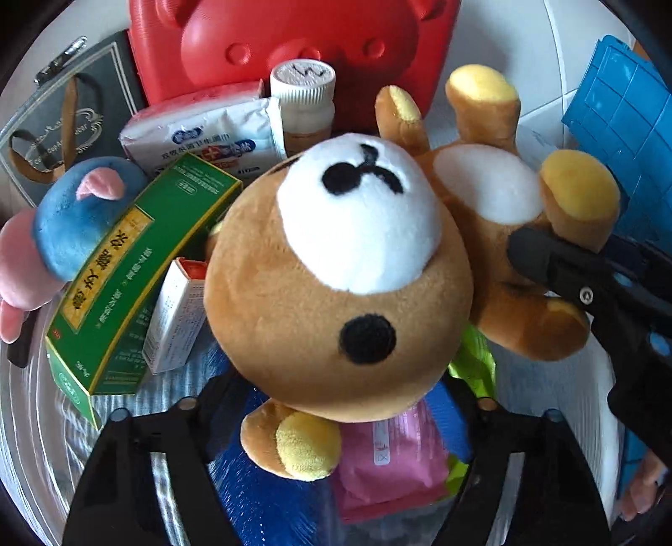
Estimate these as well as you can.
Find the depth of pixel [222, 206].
Approximately 14 centimetres.
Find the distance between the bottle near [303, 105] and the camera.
Approximately 15 centimetres.
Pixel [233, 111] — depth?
Approximately 14 centimetres.
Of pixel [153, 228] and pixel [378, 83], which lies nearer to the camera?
Pixel [153, 228].
